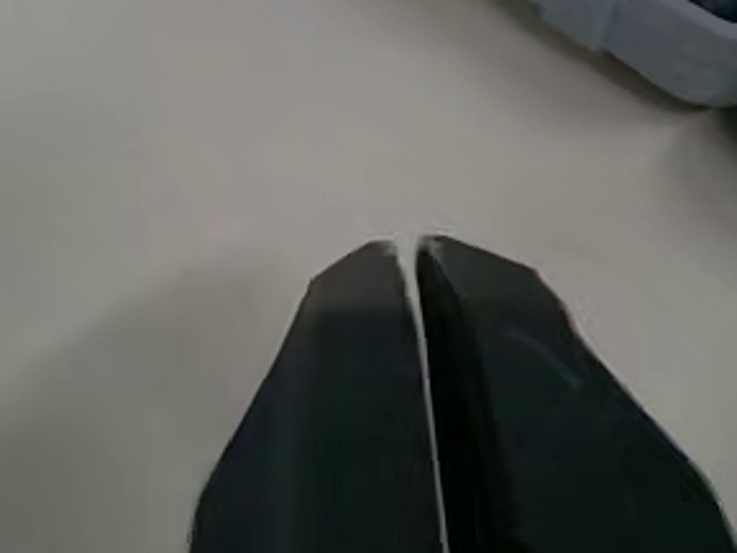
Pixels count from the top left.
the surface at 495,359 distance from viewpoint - 7 centimeters
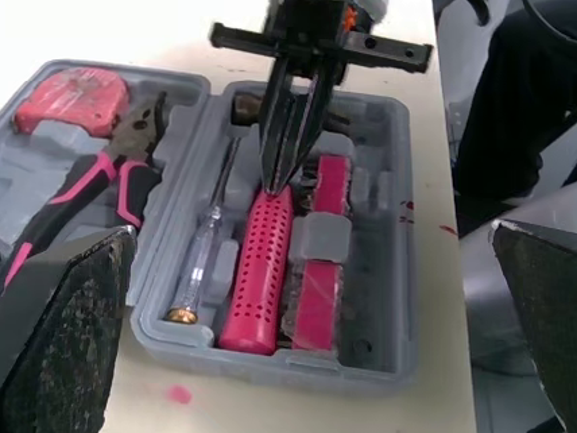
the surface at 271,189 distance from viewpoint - 27 centimeters
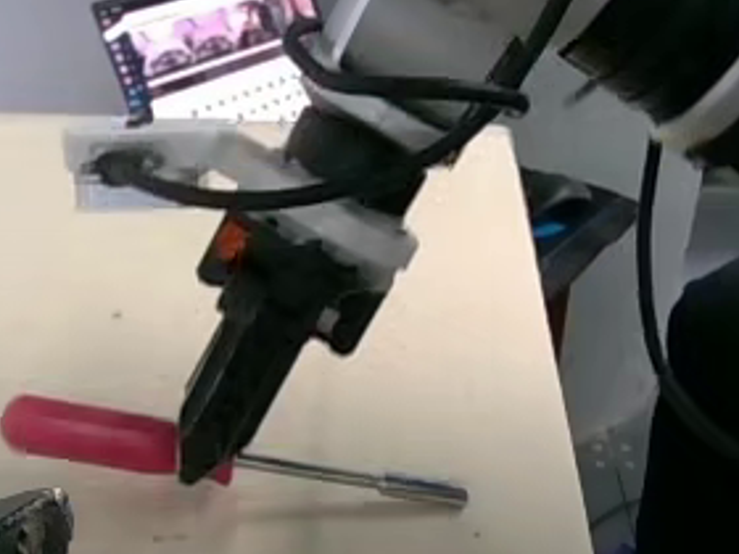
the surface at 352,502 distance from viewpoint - 38 centimeters
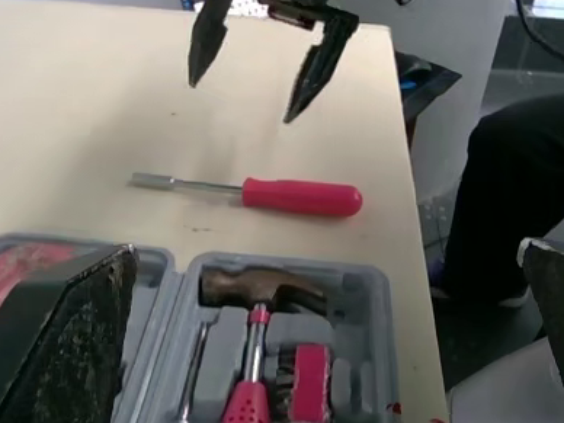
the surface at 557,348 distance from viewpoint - 9 centimeters
